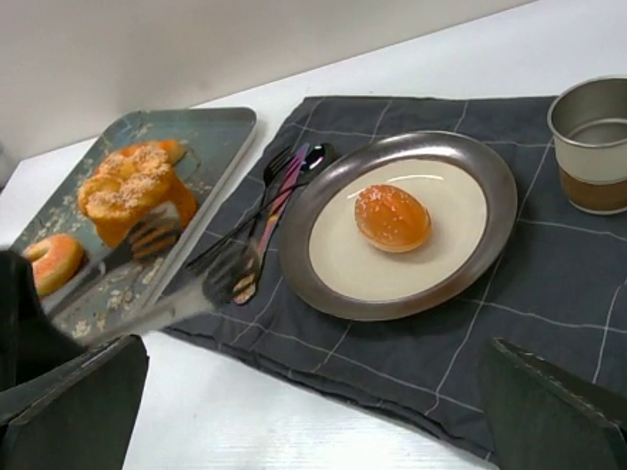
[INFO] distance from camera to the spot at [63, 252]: 683 mm.
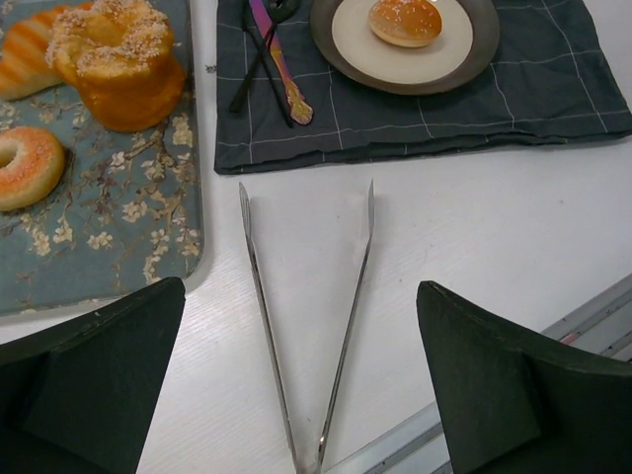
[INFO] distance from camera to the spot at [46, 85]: 444 mm.
